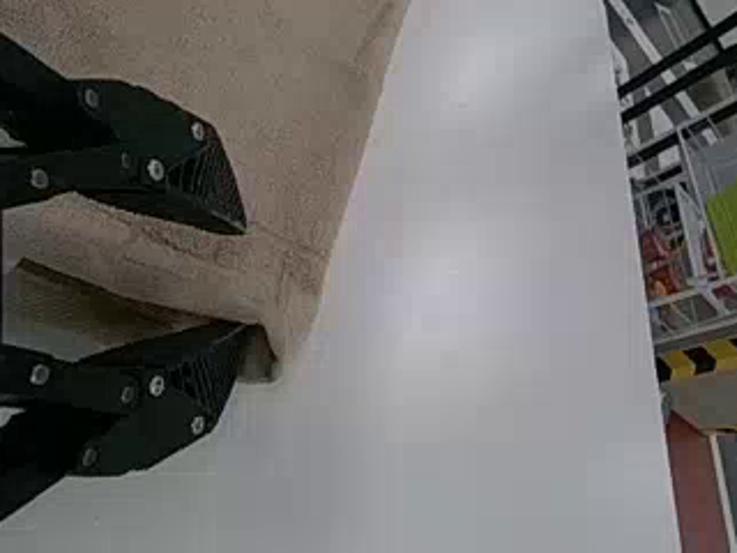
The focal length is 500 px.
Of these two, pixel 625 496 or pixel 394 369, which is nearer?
pixel 394 369

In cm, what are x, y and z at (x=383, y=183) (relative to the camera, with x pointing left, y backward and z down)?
(-1.0, -32.7, -6.1)

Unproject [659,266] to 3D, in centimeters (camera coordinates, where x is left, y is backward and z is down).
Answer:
(-102.2, -165.4, -3.6)

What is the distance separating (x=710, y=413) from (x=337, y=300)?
275.4 cm

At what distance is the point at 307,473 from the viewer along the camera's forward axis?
226 mm

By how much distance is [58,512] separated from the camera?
0.17 meters

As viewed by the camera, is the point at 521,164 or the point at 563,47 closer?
the point at 521,164

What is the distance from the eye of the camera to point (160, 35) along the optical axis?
0.853ft

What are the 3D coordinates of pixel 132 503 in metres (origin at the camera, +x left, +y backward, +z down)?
(0.082, -0.183, 0.080)

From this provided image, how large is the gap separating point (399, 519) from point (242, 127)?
0.704 feet

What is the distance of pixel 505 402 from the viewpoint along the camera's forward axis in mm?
326

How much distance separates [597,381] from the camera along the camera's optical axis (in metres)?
0.41

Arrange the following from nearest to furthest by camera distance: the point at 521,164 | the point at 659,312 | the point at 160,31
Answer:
the point at 160,31 < the point at 521,164 < the point at 659,312

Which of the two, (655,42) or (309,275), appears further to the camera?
(655,42)

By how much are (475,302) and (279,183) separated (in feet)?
0.52

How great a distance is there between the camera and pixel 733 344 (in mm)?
1900

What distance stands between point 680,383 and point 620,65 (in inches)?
126.72

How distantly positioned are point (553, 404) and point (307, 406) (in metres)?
0.21

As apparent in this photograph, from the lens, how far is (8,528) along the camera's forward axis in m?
0.16

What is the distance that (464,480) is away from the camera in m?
0.28

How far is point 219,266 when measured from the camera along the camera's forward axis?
0.23 m

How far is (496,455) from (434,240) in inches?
5.66

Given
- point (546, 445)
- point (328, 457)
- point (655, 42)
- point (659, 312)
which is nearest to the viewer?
point (328, 457)
